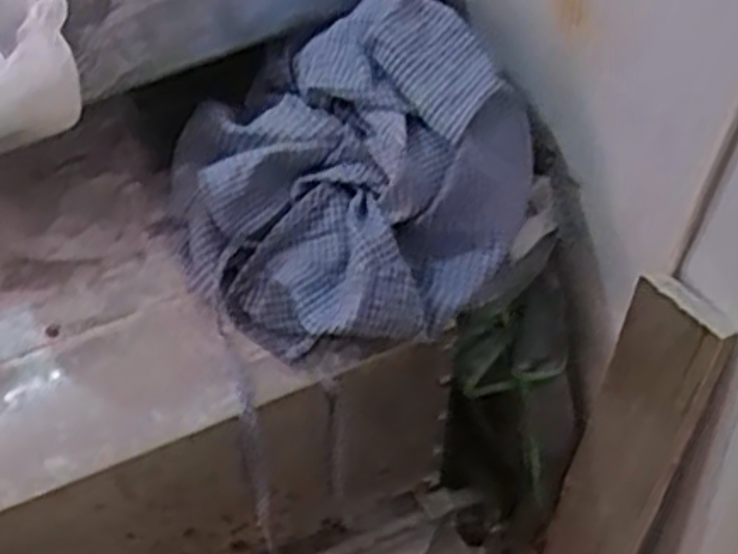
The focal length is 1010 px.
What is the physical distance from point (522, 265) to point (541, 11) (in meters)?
0.212

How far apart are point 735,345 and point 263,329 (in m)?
0.341

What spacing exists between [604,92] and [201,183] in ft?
1.004

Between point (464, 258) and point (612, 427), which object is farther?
point (612, 427)

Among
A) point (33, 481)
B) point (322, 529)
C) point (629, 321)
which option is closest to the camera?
point (33, 481)

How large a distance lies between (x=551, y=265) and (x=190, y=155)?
0.308m

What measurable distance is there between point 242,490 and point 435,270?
23.9 cm

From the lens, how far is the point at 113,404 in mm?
720

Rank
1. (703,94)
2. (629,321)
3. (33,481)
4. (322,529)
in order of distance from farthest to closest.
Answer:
(322,529) → (629,321) → (33,481) → (703,94)

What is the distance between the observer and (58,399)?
0.732 meters

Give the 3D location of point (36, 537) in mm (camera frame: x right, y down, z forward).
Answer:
(-241, 189, 716)

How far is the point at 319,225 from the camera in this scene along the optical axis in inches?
29.45

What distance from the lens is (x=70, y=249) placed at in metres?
0.778

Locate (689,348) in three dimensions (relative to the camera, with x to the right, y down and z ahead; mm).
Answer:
(233, 53, 754)

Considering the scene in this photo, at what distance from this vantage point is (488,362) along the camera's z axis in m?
0.838

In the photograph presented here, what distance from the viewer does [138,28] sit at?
0.783 metres

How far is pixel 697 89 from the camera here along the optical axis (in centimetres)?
63.7

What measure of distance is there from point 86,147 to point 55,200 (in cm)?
9.3

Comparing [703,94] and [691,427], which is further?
[691,427]

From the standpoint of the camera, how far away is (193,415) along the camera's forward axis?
28.05 inches

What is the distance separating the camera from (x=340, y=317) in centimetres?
73.7

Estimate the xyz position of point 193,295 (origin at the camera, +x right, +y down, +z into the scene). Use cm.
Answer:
(-13.8, 1.5, 78.8)

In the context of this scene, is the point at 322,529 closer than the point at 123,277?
No
